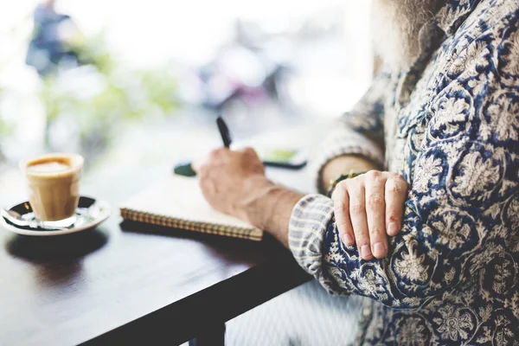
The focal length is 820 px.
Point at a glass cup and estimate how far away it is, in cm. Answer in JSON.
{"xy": [54, 187], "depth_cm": 97.0}
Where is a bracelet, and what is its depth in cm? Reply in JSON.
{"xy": [340, 179], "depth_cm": 100.8}
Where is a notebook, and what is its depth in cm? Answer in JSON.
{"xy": [183, 209], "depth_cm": 102.1}
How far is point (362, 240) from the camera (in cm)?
83.3
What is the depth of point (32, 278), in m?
0.88
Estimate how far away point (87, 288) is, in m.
0.86
